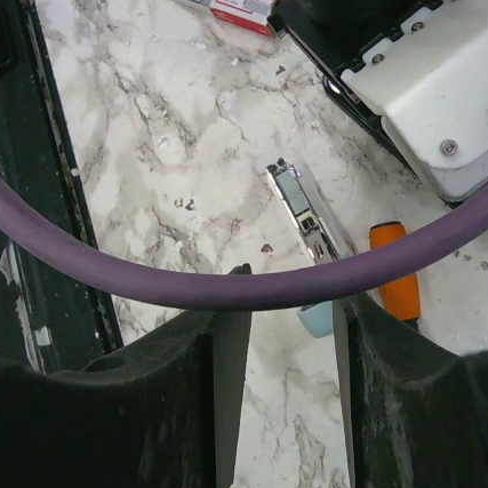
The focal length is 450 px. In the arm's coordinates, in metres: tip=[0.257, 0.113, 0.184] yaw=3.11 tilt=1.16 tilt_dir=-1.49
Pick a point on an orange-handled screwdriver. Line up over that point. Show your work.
Orange-handled screwdriver: at (401, 298)
Spot straight below the gripper: (365, 315)
Offset right in the picture ≈ 0.027 m
Offset up in the picture ≈ 0.008 m
Picture right, in the arm's axes = (cos(yaw), sin(yaw)) = (cos(3.11), sin(3.11)) = (-1.000, 0.032)
Picture up, in the arm's axes = (-sin(yaw), cos(yaw)) = (-0.032, -1.000)
Move = offset right * picture right + offset up * picture up = 0.027 * (-1.000, 0.032) + 0.008 * (-0.032, -1.000) = (-0.027, -0.007) m
Goal = tip + move = (0.257, 0.113) + (-0.027, -0.007) = (0.230, 0.106) m
Length of the move = sqrt((-0.027)^2 + (-0.007)^2) = 0.028 m
Lined up before the move (within 0.02 m)? 0.028 >= 0.02, so no
